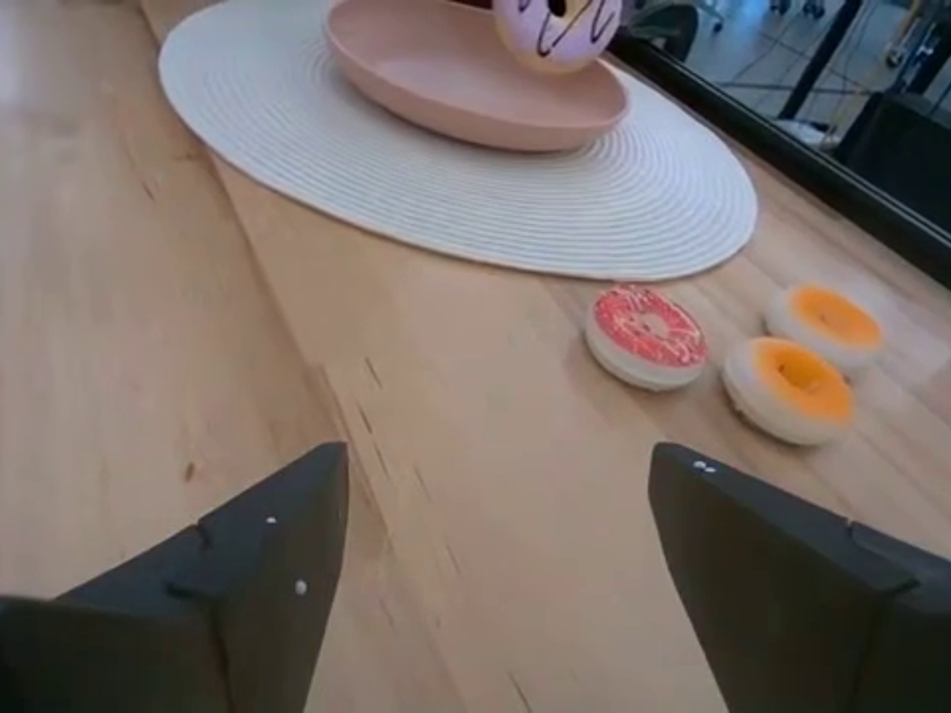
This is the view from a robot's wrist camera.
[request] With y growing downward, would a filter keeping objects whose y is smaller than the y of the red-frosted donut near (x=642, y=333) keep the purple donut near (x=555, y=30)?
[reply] yes
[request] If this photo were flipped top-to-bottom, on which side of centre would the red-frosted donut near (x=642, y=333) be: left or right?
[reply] right
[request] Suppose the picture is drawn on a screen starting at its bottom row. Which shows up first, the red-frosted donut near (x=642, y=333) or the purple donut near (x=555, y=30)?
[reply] the red-frosted donut
